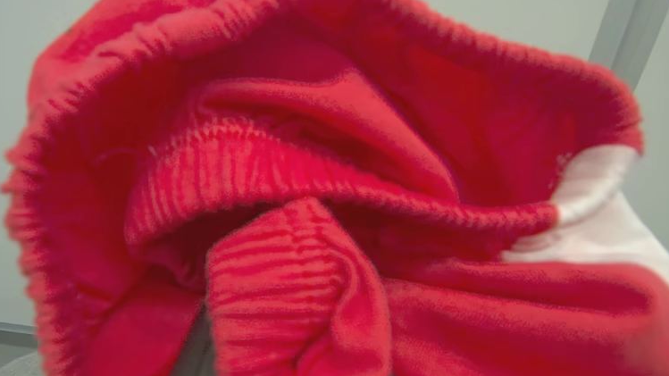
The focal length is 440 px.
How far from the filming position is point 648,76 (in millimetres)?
553

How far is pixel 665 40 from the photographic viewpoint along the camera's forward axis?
536mm

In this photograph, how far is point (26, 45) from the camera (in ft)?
1.669

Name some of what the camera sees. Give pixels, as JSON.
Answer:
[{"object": "red garment", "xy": [320, 254]}]

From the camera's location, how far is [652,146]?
1.932ft

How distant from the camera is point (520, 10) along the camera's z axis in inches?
20.20

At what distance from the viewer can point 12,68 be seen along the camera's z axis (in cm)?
52.1

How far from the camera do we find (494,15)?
51.4cm

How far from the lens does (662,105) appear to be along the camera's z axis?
0.568 metres
